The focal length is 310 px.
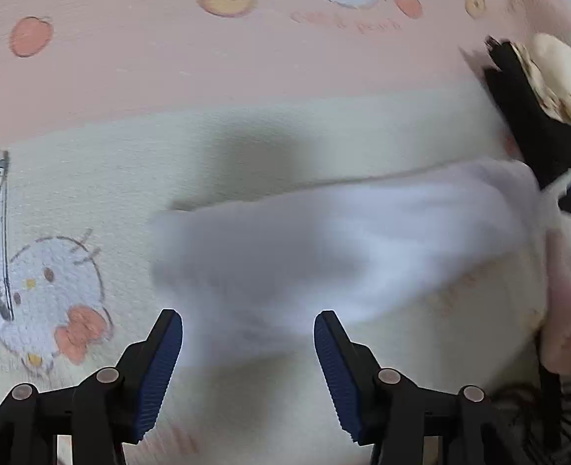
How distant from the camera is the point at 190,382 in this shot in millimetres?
189

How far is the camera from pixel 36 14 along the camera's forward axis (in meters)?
0.192

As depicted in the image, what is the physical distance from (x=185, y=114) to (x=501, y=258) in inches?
14.35

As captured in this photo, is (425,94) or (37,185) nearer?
(37,185)

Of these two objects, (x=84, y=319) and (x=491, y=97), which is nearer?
(x=84, y=319)

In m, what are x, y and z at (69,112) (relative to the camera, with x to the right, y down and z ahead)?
(-0.199, -0.114, 0.216)

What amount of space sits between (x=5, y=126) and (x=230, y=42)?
25.8 cm

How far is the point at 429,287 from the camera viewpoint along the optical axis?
0.245m

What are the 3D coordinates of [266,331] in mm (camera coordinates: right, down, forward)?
(-12, 69, 205)

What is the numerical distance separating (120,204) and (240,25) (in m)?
0.239

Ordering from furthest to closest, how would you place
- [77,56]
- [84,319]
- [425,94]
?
[425,94] > [77,56] > [84,319]

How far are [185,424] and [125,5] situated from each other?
41.3 cm

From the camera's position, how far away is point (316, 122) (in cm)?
27.7

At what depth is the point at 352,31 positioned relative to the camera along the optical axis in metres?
0.336

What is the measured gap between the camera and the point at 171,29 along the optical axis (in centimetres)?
25.9

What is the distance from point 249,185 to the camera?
24.1 centimetres

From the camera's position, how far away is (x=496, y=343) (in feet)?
0.818
